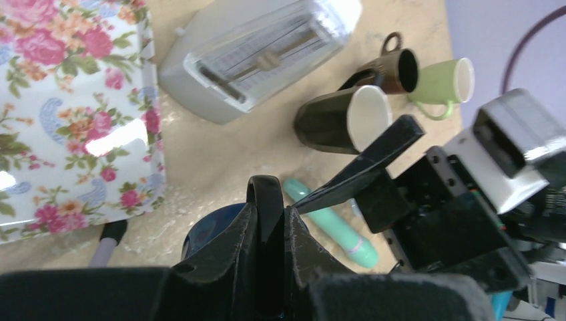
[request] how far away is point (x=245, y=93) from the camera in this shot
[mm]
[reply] About 278 mm
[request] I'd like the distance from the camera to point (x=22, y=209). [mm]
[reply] About 237 mm
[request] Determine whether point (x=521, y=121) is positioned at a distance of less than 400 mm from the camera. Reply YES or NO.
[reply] YES
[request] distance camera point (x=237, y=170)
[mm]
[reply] About 362 mm
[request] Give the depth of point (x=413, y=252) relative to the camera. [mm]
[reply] About 233 mm
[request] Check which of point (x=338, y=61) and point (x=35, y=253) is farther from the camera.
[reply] Point (x=338, y=61)
